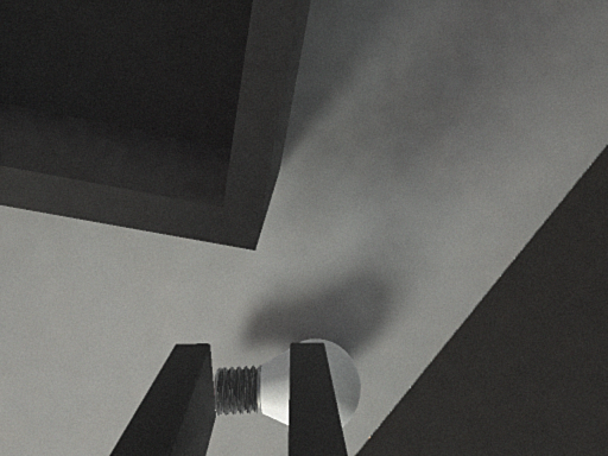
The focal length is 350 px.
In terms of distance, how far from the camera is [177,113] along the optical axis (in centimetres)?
9.7

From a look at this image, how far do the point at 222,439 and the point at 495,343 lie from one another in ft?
0.721

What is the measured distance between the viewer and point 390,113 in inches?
3.99

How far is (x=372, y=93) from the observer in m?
0.100

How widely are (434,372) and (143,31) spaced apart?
31.8 centimetres

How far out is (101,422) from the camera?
0.126 m

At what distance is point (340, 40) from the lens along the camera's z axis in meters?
0.096

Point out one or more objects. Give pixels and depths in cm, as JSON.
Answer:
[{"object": "bulb", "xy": [274, 385], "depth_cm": 10.1}]

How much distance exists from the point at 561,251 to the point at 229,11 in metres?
0.274

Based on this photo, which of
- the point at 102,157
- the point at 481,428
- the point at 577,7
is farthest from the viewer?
the point at 481,428

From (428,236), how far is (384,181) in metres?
0.024

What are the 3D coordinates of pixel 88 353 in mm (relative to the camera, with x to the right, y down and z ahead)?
(-73, 43, 119)

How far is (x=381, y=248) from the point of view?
112 mm

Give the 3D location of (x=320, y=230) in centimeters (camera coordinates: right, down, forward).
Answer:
(0.5, 0.1, 11.0)

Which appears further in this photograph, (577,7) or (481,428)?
(481,428)

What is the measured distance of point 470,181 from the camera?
0.353ft

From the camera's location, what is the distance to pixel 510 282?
11.13 inches

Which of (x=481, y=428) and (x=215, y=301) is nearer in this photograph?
(x=215, y=301)
